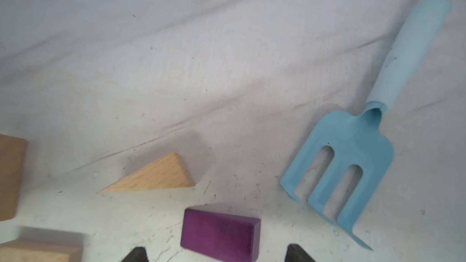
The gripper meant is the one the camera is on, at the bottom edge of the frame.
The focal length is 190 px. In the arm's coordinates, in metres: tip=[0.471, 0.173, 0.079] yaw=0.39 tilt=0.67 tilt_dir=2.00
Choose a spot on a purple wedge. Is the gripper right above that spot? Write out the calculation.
Purple wedge: at (219, 241)
Going straight down, the gripper lands at: (217, 236)
Gap right in the image: about 0.001 m
Gap up in the image: about -0.003 m
Image right, in the arm's axes = (cos(yaw), sin(yaw)) = (cos(0.39), sin(0.39)) = (0.925, 0.380)
Image up, in the arm's axes = (-sin(yaw), cos(yaw)) = (-0.380, 0.925)
Move = gap right * image right + gap up * image up = 0.001 * (0.925, 0.380) + (-0.003) * (-0.380, 0.925) = (0.002, -0.002) m
Target = tip + move = (0.471, 0.173) + (0.002, -0.002) = (0.473, 0.171) m
Length of the move = sqrt(0.002^2 + (-0.002)^2) = 0.003 m
Lined up (within 0.02 m)? 0.003 < 0.02, so yes
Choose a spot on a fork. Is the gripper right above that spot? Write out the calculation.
Fork: at (338, 167)
Going straight down, the gripper lands at: (217, 236)
Gap right in the image: about 0.101 m
Gap up in the image: about 0.050 m
Image right, in the arm's axes = (cos(yaw), sin(yaw)) = (cos(0.39), sin(0.39)) = (0.925, 0.380)
Image up, in the arm's axes = (-sin(yaw), cos(yaw)) = (-0.380, 0.925)
Move = gap right * image right + gap up * image up = 0.101 * (0.925, 0.380) + 0.050 * (-0.380, 0.925) = (0.074, 0.085) m
Target = tip + move = (0.471, 0.173) + (0.074, 0.085) = (0.545, 0.258) m
Length of the move = sqrt(0.074^2 + 0.085^2) = 0.113 m
Lined up (within 0.02 m)? 0.113 >= 0.02, so no
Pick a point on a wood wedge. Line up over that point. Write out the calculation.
Wood wedge: at (153, 175)
Going straight down, the gripper lands at: (217, 236)
Gap right in the image: about -0.052 m
Gap up in the image: about 0.043 m
Image right, in the arm's axes = (cos(yaw), sin(yaw)) = (cos(0.39), sin(0.39)) = (0.925, 0.380)
Image up, in the arm's axes = (-sin(yaw), cos(yaw)) = (-0.380, 0.925)
Move = gap right * image right + gap up * image up = -0.052 * (0.925, 0.380) + 0.043 * (-0.380, 0.925) = (-0.064, 0.020) m
Target = tip + move = (0.471, 0.173) + (-0.064, 0.020) = (0.407, 0.193) m
Length of the move = sqrt((-0.064)^2 + 0.020^2) = 0.067 m
Lined up before the move (within 0.02 m)? 0.067 >= 0.02, so no
